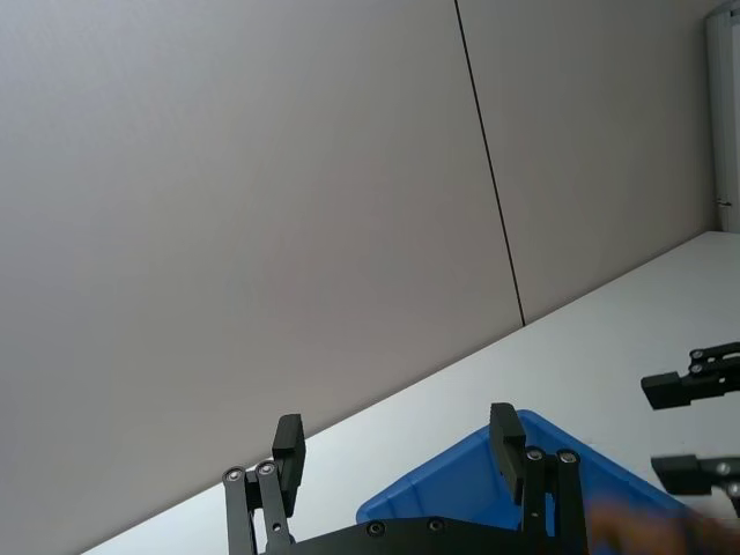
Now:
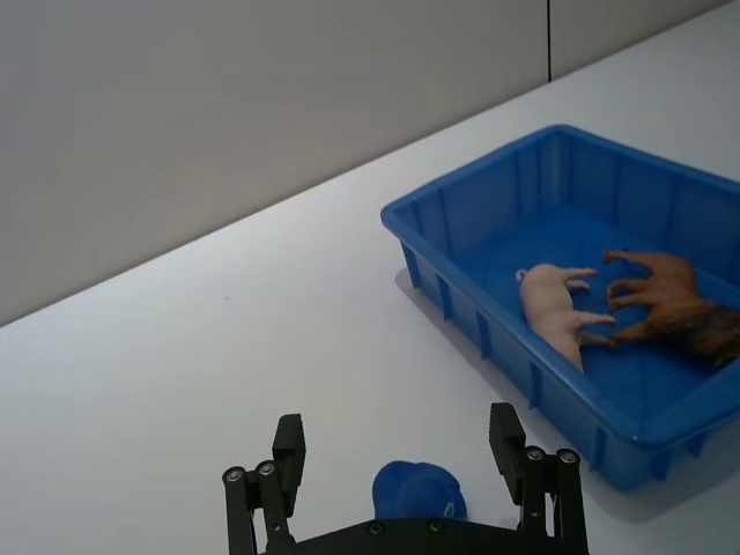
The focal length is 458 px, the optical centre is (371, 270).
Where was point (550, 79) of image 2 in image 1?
[525, 323]
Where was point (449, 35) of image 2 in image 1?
[427, 296]
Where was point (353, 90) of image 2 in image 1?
[342, 349]
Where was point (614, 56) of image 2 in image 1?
[581, 298]
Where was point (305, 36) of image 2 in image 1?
[298, 310]
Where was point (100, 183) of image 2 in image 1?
[97, 451]
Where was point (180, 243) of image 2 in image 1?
[169, 503]
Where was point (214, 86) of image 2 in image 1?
[214, 357]
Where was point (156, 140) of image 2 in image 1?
[156, 408]
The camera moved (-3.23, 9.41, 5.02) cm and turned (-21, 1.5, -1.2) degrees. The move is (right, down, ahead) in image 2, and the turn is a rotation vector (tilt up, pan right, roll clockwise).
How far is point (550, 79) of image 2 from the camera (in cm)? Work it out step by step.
Match in image 1: (525, 323)
Lens distortion: small
Corrected for the turn = (525, 323) rotated by (21, -1.5, 1.2) degrees = (516, 156)
Disparity in y = 156 - 79 = 77 px
Pixels from centre = 156 - 270 = -114 px
Depth = (focal length * move down - pixels from centre * move ahead) / disparity = (458 * 9.41 - (-114) * 5.02) / 77 = (4309.78 - (-572.28)) / 77 = 4882.06 / 77 = 63.4 cm
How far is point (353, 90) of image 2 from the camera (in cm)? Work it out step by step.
Match in image 1: (342, 349)
Lens distortion: small
Corrected for the turn = (342, 349) rotated by (21, -1.5, 1.2) degrees = (330, 178)
Disparity in y = 178 - 90 = 88 px
Pixels from centre = 178 - 270 = -92 px
Depth = (focal length * move down - pixels from centre * move ahead) / disparity = (458 * 9.41 - (-92) * 5.02) / 88 = (4309.78 - (-461.84)) / 88 = 4771.62 / 88 = 54.2 cm
